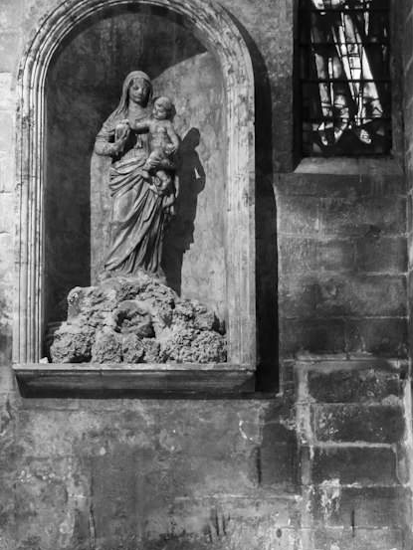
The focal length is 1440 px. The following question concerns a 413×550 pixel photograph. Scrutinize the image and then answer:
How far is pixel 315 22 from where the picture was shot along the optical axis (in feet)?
36.7

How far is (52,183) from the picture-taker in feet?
36.4

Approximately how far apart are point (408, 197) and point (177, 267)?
1.84m

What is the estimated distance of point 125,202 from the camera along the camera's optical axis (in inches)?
424

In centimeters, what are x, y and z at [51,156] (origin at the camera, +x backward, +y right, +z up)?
(-1114, -121, 92)

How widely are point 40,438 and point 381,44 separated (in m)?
3.98

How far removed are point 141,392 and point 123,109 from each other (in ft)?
7.19

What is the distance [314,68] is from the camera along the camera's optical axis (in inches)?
437

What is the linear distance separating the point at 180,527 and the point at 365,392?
1656 mm

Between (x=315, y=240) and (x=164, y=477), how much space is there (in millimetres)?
2068

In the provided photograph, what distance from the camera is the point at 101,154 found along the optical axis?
11.0 m

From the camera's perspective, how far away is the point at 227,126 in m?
10.9

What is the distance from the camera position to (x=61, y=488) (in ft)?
34.1

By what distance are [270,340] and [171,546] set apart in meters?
1.64

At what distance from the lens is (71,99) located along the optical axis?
11277 mm

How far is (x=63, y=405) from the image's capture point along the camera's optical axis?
10487 mm

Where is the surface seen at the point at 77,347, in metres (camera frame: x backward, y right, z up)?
(-10.37, -0.93, -0.52)

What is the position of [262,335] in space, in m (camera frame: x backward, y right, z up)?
(-10.64, 0.41, -0.44)
